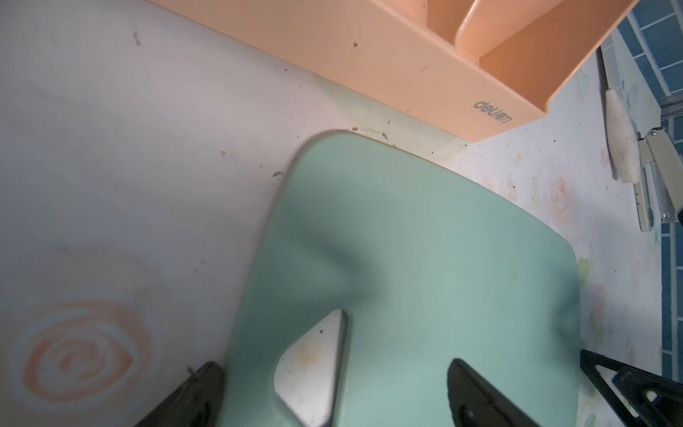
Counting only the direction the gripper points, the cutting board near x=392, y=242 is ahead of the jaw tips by 5.5 centimeters.
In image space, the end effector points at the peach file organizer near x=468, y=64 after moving up.
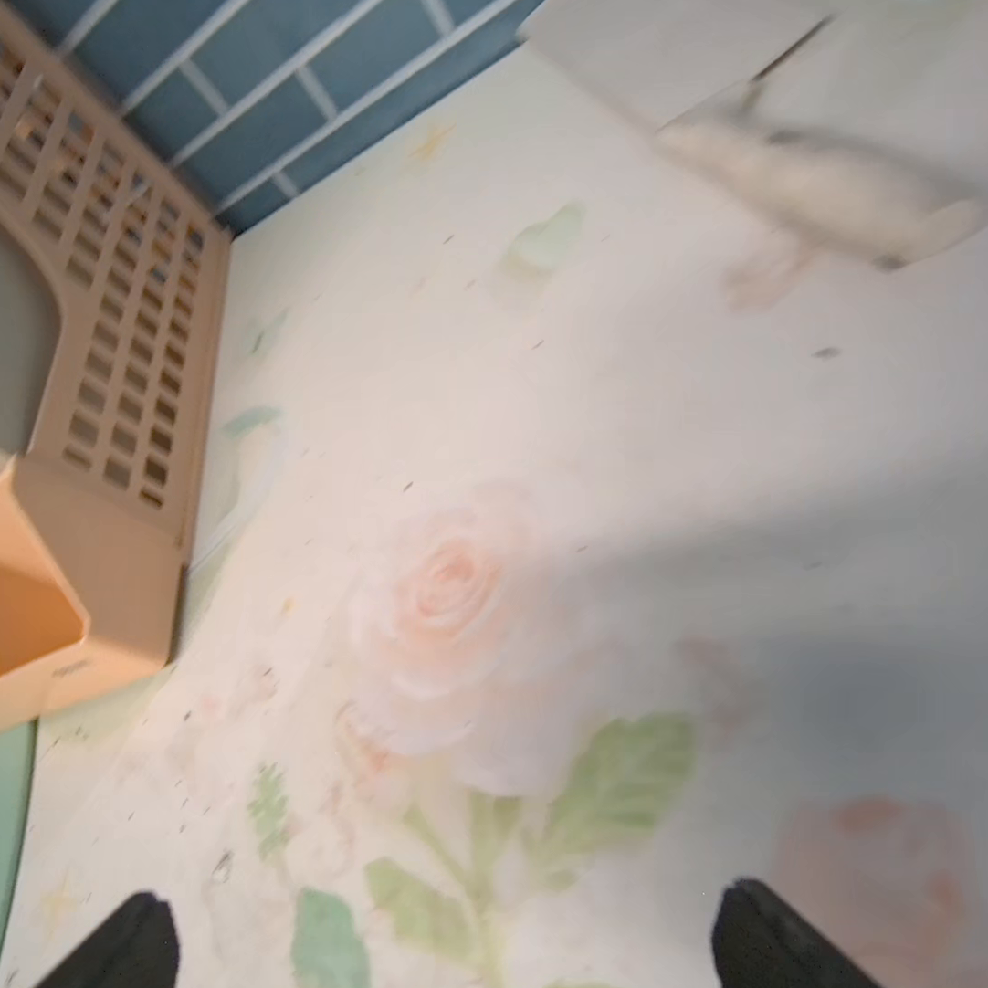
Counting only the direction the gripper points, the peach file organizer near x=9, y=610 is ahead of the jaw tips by 21.6 centimeters.
